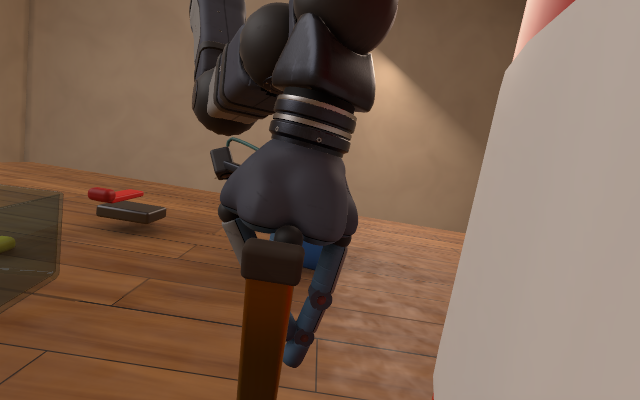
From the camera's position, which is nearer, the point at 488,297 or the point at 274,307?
the point at 488,297

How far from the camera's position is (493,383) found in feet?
0.21

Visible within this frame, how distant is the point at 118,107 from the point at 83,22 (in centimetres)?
73.4

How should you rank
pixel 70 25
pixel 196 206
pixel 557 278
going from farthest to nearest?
pixel 70 25, pixel 196 206, pixel 557 278

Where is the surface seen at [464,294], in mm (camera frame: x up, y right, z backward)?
(-27, 42, -90)

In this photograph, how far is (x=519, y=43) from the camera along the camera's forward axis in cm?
9.8

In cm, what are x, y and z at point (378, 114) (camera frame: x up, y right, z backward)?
(74.6, 51.1, -270.7)

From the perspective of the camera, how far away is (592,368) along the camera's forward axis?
4.2cm

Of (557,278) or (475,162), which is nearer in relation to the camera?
(557,278)

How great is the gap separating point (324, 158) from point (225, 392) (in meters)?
0.23

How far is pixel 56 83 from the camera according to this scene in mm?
2687

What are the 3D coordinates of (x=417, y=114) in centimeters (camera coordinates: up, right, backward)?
(74.6, 85.0, -270.5)

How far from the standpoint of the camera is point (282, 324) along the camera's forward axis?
7.26 inches

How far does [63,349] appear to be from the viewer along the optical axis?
300 millimetres

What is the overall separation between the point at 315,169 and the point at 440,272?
647 millimetres

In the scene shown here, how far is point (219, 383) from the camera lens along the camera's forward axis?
0.29 metres

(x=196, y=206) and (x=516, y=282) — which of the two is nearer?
(x=516, y=282)

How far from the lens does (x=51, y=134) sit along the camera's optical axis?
2747mm

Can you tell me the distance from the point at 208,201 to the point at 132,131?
2138 millimetres

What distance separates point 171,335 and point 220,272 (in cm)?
18.9

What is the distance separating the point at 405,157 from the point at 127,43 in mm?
2583

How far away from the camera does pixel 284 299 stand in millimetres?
177

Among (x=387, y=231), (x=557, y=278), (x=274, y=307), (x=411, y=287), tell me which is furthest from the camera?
(x=387, y=231)
